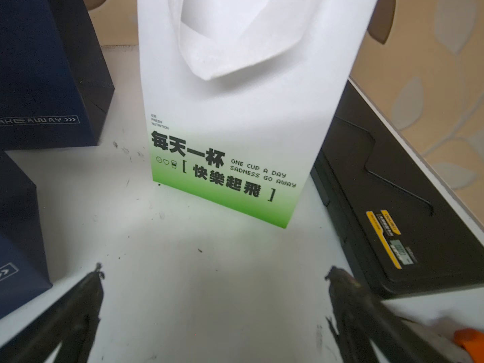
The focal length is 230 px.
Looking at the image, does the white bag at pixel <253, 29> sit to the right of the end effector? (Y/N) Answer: Y
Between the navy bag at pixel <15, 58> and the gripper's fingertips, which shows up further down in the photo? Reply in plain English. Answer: The gripper's fingertips are further down in the photo.
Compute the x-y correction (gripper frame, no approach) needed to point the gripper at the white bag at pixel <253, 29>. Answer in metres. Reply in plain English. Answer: To center the white bag at pixel <253, 29> on the tool axis, the gripper moves 0.018m to the right and 0.090m up.
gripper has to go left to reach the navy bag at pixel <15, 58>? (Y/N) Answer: Y
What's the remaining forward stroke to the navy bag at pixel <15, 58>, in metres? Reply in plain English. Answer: Along where the gripper points, the separation between its tips and the navy bag at pixel <15, 58> is 0.127m.
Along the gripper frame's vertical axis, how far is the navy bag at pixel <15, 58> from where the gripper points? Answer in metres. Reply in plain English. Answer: The up/down move of the end effector in its own frame that lines it up with the navy bag at pixel <15, 58> is 0.072m up.
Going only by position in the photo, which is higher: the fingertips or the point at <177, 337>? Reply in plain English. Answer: The fingertips are higher in the photo.
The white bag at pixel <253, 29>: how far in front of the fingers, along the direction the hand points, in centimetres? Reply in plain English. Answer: Depth-wise, along the approach, the white bag at pixel <253, 29> lies in front of the fingers by 5.8cm.
